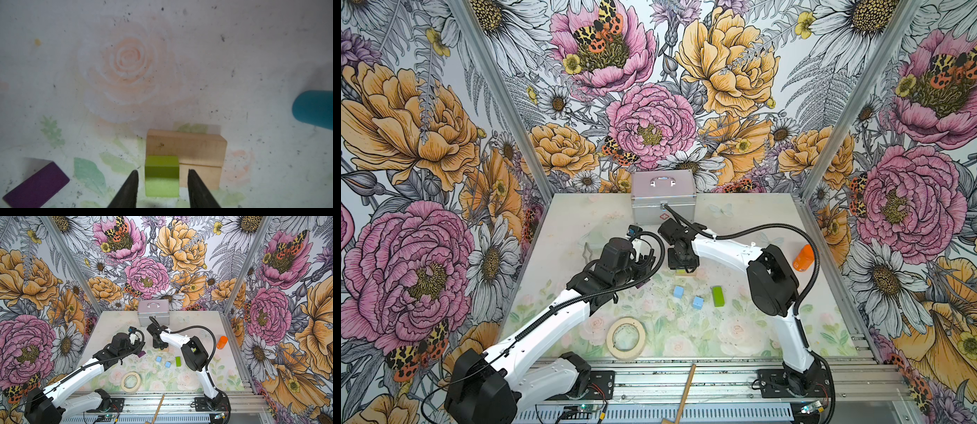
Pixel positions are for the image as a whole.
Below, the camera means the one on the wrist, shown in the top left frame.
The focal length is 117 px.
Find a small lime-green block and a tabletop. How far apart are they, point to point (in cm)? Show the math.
Small lime-green block: at (162, 187), depth ≈ 10.0 cm
Tabletop: at (180, 53), depth ≈ 10.8 cm
Offset across the image ≈ 11.1 cm
Depth offset = 10.8 - 10.0 = 0.8 cm
Distance = √(offset across the image² + depth offset²) = √(11.1² + 0.8²) = 11.1 cm
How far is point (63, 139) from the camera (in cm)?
12.8
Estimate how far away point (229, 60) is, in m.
0.11
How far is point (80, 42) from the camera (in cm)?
10.9
